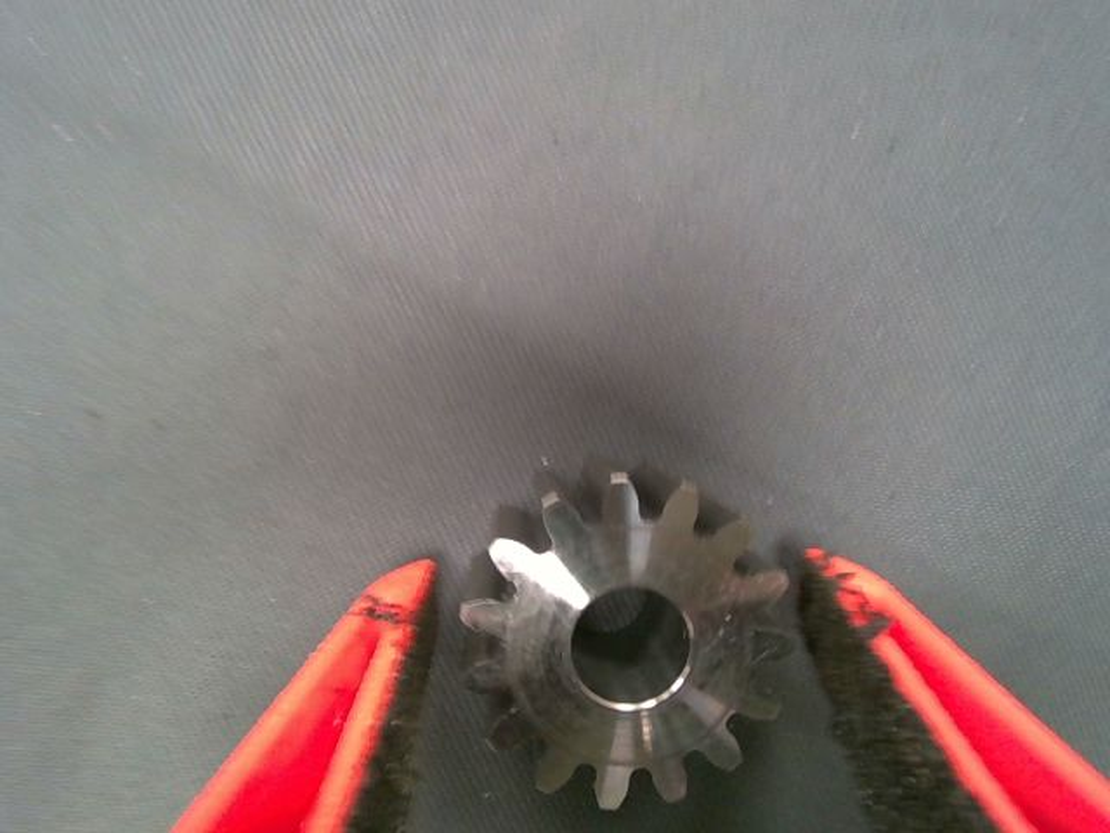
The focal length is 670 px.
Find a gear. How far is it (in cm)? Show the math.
Pixel: (630, 634)
Edge pixels: (512, 745), (747, 534)
Apparent size = sqrt((747 - 512)^2 + (745 - 534)^2) = 316 px
True size: about 3.9 cm
Distance from the camera = focal length * true size / apparent size = 670 * 3.9 / 316 = 8.3 cm
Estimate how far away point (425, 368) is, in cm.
10.0
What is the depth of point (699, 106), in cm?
10.2
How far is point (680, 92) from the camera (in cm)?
10.1
